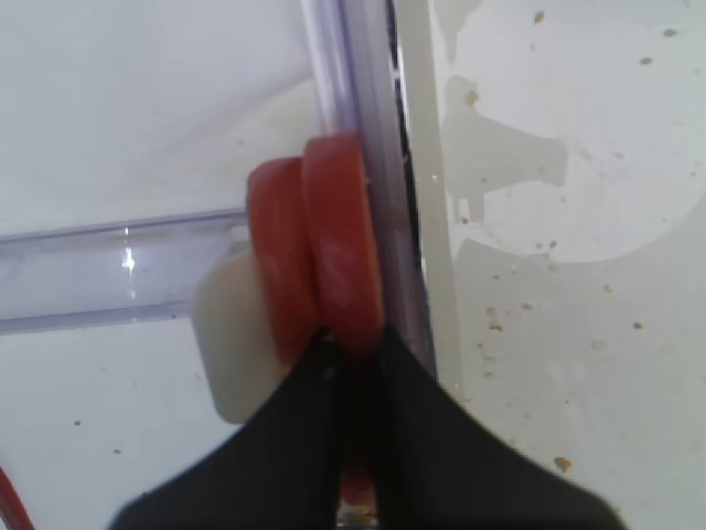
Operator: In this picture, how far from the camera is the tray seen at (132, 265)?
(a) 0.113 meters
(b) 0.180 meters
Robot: (b) 0.180 meters
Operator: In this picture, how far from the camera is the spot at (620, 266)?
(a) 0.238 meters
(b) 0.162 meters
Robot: (b) 0.162 meters
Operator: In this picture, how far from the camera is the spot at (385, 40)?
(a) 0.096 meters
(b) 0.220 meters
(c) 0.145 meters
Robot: (c) 0.145 meters
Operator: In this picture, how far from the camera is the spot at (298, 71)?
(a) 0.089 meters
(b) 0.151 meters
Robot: (b) 0.151 meters
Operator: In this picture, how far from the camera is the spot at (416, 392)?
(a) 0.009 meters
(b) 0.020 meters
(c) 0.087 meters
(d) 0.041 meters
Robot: (c) 0.087 meters
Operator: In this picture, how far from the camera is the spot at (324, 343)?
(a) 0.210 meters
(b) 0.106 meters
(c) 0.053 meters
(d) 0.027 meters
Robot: (b) 0.106 meters
